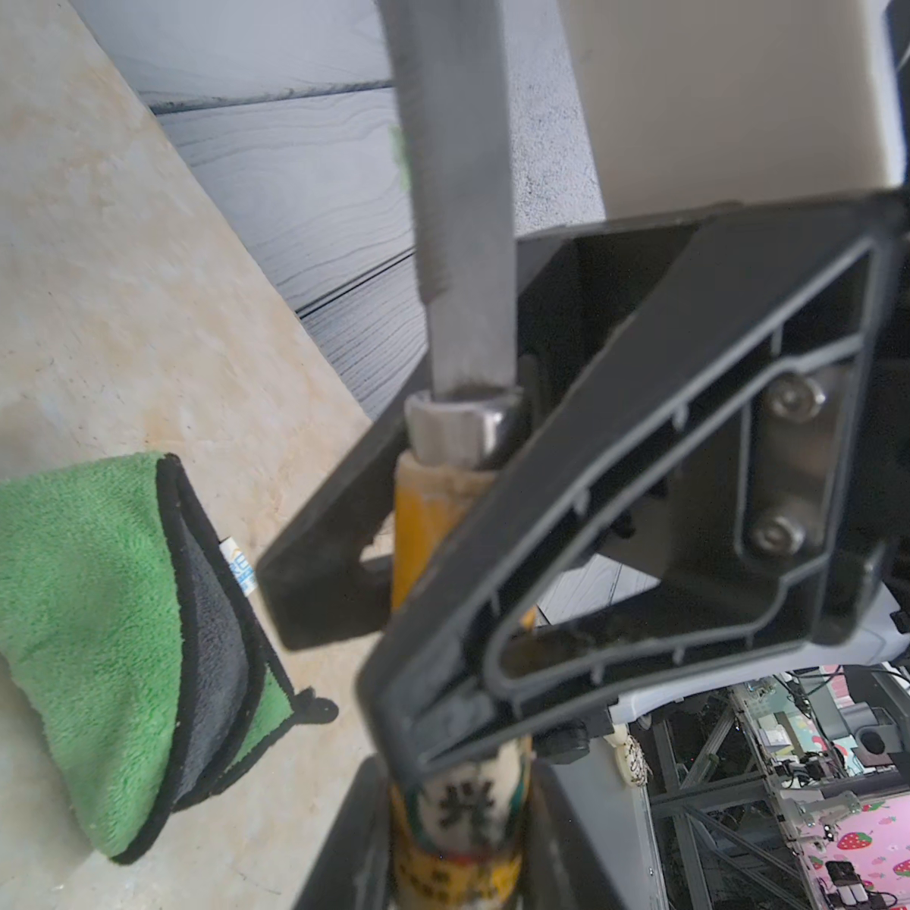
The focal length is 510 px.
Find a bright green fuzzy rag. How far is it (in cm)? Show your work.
Position in the image: (92, 665)
Edges: (10, 671), (181, 646)
Span in pixels = √((181 − 10)² + (671 − 646)²) = 173 px
Actual span ≈ 6.5 cm
Depth = focal length × actual span / span in pixels = 510 × 6.5 / 173 = 19.2 cm
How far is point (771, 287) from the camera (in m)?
0.06
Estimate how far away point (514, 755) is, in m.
0.07
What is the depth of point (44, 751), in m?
0.21
